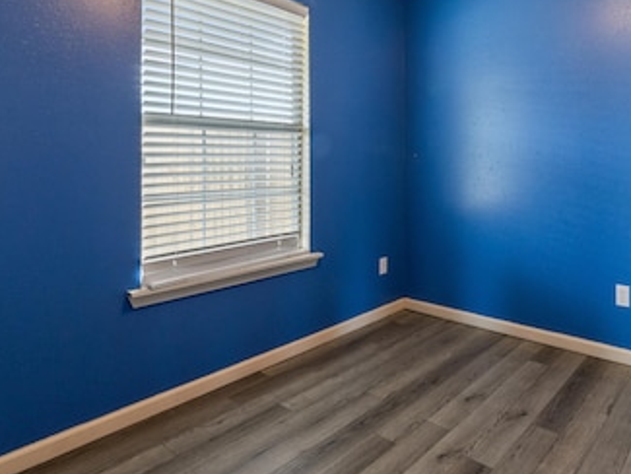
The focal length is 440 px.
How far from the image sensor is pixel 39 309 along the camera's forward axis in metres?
2.08

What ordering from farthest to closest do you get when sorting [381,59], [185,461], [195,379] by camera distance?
[381,59], [195,379], [185,461]

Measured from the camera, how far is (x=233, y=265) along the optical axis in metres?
2.56

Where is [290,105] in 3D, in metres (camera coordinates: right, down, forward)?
(-0.11, -0.82, 2.69)

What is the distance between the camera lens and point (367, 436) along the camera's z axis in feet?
6.55

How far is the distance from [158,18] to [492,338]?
2.62 m

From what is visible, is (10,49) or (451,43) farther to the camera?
(451,43)

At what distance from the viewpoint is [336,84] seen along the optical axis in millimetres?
2844

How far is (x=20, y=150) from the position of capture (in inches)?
77.1

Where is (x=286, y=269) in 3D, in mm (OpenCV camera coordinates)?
(-113, 161, 2746)

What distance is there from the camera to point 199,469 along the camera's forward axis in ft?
6.48

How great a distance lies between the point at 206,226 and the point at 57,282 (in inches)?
24.9

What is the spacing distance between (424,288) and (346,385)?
47.7 inches

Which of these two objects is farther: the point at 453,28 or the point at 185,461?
the point at 453,28

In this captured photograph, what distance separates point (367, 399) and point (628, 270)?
5.21 ft

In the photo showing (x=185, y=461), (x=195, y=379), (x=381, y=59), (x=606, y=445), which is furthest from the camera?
(x=381, y=59)

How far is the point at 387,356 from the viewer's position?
2708mm

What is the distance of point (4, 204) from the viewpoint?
196cm

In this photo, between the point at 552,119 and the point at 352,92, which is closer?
the point at 552,119

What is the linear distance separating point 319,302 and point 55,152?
1.60m

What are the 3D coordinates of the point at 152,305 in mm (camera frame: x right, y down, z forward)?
(-682, 282, 2343)

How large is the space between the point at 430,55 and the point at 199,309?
2.28 m

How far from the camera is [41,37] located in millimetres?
1924
